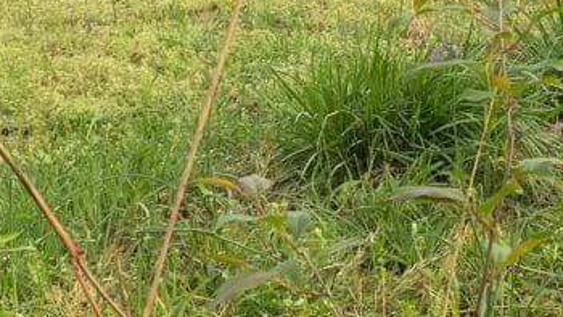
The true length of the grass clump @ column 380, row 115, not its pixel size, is 1.5 feet.
